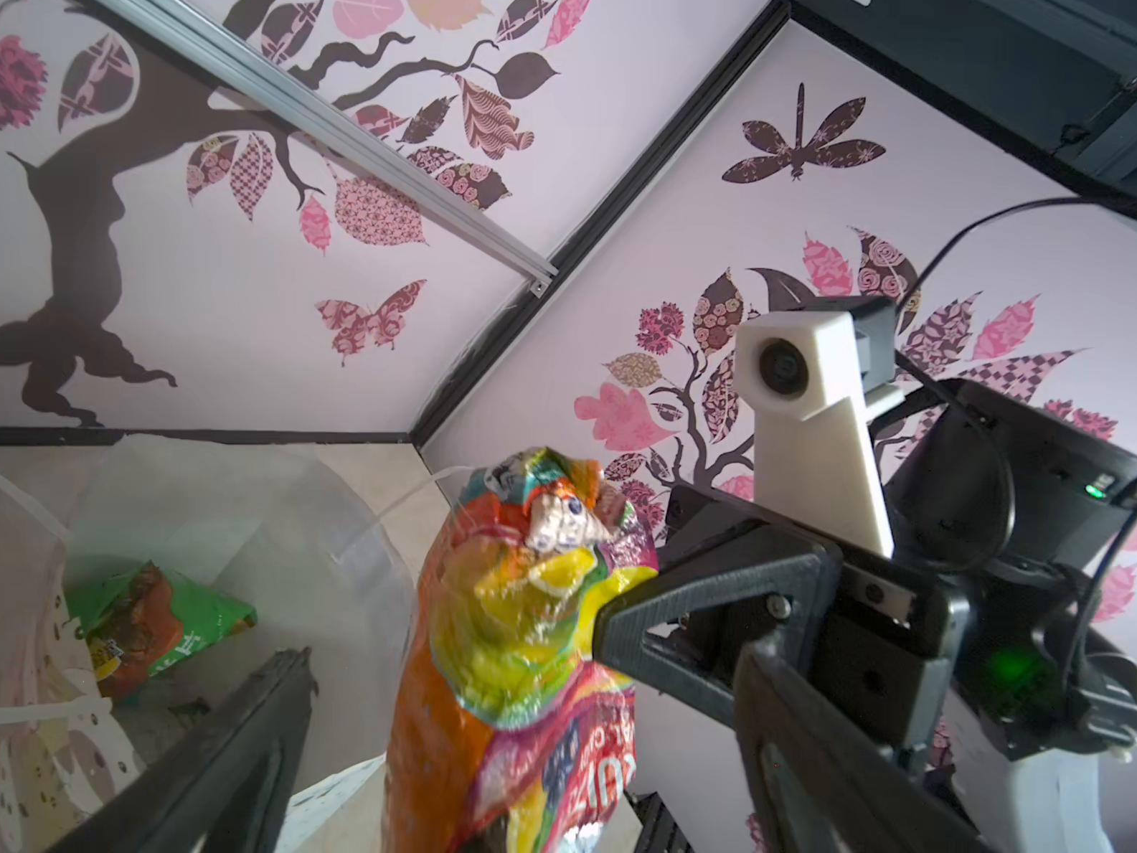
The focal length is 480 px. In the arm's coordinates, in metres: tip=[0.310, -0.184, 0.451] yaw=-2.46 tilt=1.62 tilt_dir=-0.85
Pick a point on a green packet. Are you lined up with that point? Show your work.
Green packet: pixel (153, 618)
Spot straight below the gripper: (490, 700)
Offset right in the image ≈ -0.079 m
Offset up in the image ≈ 0.167 m
Image right, in the arm's axes = (cos(yaw), sin(yaw)) = (cos(-2.46), sin(-2.46)) = (-0.777, -0.630)
Image up, in the arm's axes = (-sin(yaw), cos(yaw)) = (0.630, -0.777)
Move = offset right · image right + offset up · image up = -0.079 · (-0.777, -0.630) + 0.167 · (0.630, -0.777) = (0.167, -0.080) m
Goal = tip + move = (0.310, -0.184) + (0.167, -0.080) = (0.477, -0.264) m
Distance to move = √(0.167² + (-0.080)²) = 0.185 m
Lined up (within 0.02 m)? 0.185 ≥ 0.02, so no
